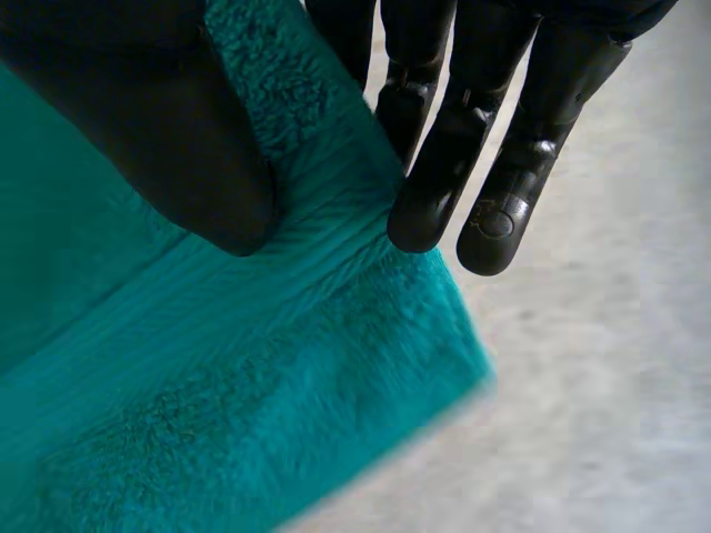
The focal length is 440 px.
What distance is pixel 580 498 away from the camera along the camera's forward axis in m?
0.483

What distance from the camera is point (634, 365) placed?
1.668ft

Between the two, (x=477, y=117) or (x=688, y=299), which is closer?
(x=477, y=117)

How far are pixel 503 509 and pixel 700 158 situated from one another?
0.481m

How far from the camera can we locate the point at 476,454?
1.714ft

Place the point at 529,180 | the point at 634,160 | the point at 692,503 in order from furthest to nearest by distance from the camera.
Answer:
1. the point at 634,160
2. the point at 692,503
3. the point at 529,180

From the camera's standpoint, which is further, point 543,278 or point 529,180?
point 543,278

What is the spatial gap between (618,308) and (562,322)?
0.067 meters

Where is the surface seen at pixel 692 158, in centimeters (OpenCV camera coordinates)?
(41.8, -12.8, 53.1)

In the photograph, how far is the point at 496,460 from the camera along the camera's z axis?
519mm

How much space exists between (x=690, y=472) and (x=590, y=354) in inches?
5.82

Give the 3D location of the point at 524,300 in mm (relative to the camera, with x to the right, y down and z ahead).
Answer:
(216, 47, 544)

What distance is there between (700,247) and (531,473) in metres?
0.335

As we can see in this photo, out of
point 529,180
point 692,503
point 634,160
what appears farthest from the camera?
point 634,160

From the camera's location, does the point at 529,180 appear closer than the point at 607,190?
Yes

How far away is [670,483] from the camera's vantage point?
46.5 cm

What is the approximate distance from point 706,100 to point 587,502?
50.3 cm

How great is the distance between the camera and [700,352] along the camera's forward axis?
0.484 m

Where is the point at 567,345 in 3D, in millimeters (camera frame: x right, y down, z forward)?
(261, 101, 528)

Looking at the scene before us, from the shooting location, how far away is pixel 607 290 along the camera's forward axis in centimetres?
53.1

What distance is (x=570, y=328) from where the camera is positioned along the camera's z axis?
0.531 meters

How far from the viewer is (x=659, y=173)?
54.3 centimetres

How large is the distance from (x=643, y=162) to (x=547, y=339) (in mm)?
257
